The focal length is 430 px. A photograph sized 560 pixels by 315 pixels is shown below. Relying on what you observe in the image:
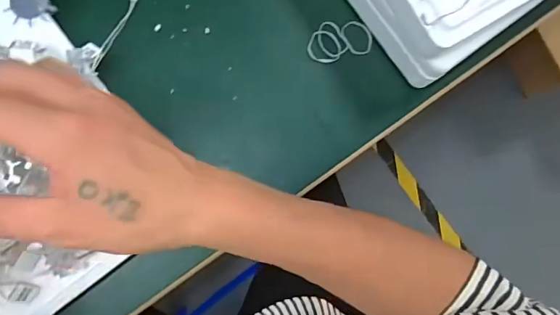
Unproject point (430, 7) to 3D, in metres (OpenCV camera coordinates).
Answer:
(0.108, -0.107, 0.309)

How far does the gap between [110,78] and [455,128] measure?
3.261 ft

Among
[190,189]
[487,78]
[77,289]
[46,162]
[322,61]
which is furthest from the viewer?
[487,78]

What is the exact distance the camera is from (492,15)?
324 millimetres

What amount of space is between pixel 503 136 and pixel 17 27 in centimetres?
107.0

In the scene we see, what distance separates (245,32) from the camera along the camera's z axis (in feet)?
1.258

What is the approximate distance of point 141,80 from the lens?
0.369 m

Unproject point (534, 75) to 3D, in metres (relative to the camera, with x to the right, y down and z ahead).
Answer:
(0.592, -0.190, 1.006)

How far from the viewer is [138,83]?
1.207 feet

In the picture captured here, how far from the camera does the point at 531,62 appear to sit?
1.004m

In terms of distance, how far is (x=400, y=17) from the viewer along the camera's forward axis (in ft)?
1.109

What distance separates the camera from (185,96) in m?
0.376

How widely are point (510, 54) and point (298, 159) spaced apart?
856 millimetres

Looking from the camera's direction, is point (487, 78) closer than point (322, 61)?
No

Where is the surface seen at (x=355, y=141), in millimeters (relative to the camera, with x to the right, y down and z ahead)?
(71, -15, 409)

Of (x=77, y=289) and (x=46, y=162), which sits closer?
(x=46, y=162)

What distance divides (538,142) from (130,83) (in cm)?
101.5

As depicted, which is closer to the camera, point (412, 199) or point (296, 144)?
point (296, 144)

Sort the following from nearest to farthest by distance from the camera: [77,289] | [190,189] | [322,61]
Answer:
[190,189] < [77,289] < [322,61]

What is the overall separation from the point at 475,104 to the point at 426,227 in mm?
338

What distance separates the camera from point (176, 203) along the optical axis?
22.4 centimetres

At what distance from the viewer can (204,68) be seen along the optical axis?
380mm

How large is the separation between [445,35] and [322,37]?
11.5 centimetres
